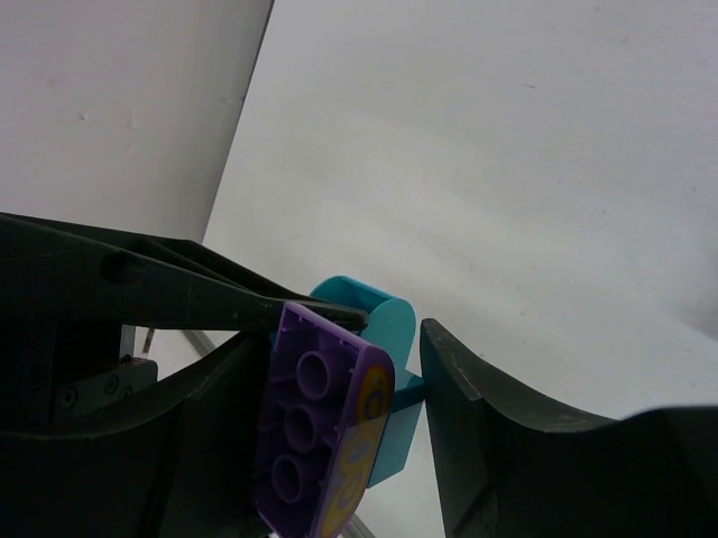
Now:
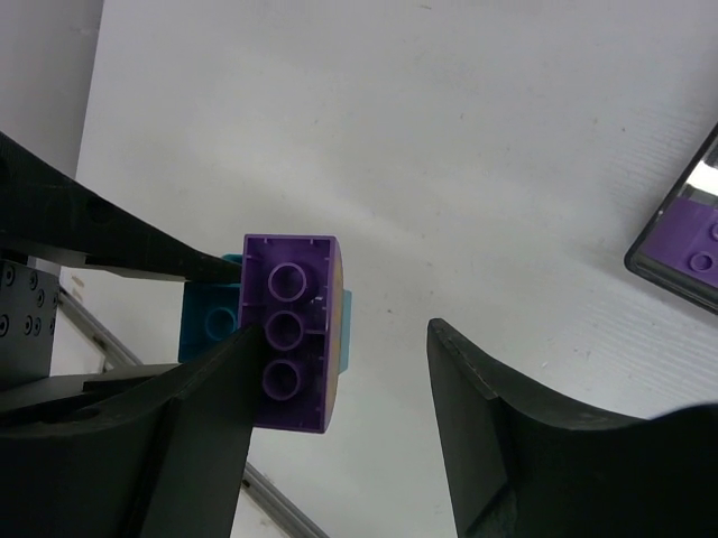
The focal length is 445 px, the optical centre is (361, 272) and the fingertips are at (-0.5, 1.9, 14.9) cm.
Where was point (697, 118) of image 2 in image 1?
out of view
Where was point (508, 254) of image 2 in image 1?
[602, 310]
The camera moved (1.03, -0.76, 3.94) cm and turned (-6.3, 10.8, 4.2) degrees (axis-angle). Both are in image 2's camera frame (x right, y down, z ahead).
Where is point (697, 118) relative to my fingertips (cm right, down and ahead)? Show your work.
Match in image 1: out of view, so can't triangulate
Depth ≈ 22.9 cm
Right of the camera ≈ 17.6 cm
Down from the camera ≈ -8.1 cm
From the fingertips = (right, down, depth) - fingertips = (17.6, -8.1, 22.9) - (-0.5, 1.9, 14.9) = (18.1, -10.0, 8.0) cm
Between the fingers? no
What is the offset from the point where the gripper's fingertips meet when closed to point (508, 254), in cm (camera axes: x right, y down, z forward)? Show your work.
Match in image 1: (602, 310)
Lens distortion: small
Without the rotation = (602, 310) rotated by (6.3, -10.8, -4.2) degrees = (502, 246)
Parallax in y = 246 - 254 = -8 px, too small to triangulate
Depth ≈ 28.6 cm
Right of the camera = (x - centre x) * depth / focal length = (508 - 361) * 28.6 / 445 = 9.4 cm
Down from the camera = (y - centre y) * depth / focal length = (254 - 272) * 28.6 / 445 = -1.2 cm
From the fingertips = (right, down, depth) - fingertips = (9.4, -1.2, 28.6) - (-0.5, 1.9, 14.9) = (9.9, -3.1, 13.7) cm
Between the fingers? no
